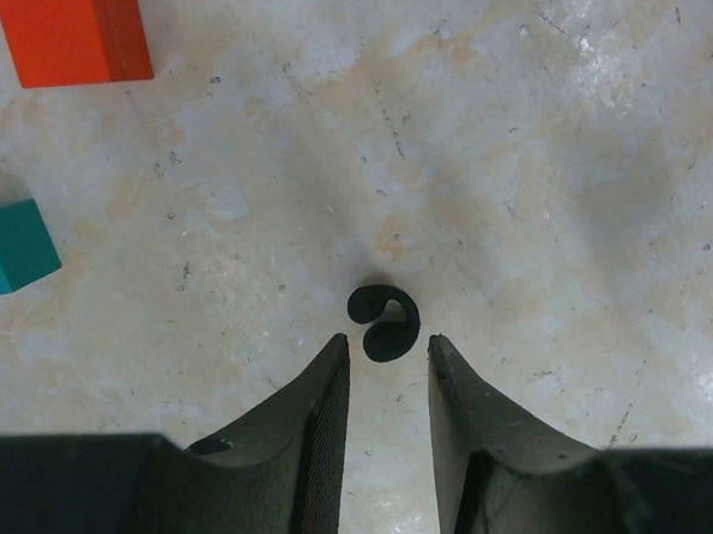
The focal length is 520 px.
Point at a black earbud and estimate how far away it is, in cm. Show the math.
Location: (390, 338)
Endpoints: (371, 285), (402, 355)
Apparent size = √((402 - 371)² + (355 - 285)²) = 77 px
Actual size ≈ 2.6 cm
Depth = focal length × actual size / apparent size = 520 × 2.6 / 77 = 17.6 cm
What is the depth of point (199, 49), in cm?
15.3
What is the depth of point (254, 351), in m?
0.191
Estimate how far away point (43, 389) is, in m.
0.200
